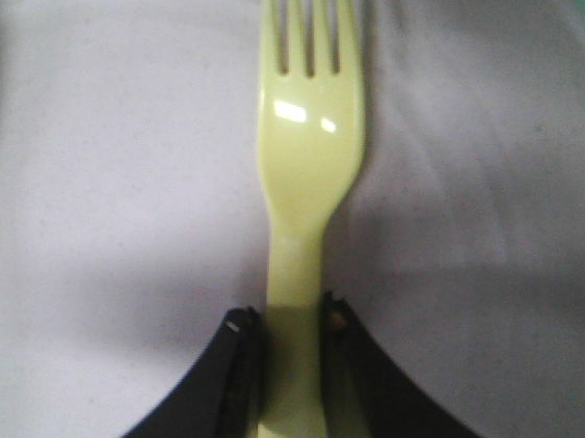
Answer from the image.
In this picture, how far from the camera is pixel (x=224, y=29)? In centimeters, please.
Somewhere near 12 centimeters.
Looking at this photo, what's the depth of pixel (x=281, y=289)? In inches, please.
It's 4 inches away.
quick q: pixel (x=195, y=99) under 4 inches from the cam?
No
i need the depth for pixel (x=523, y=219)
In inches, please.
It's about 5 inches away.
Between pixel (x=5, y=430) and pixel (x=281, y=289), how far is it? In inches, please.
I'd say 4 inches.
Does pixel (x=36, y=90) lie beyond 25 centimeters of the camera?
No
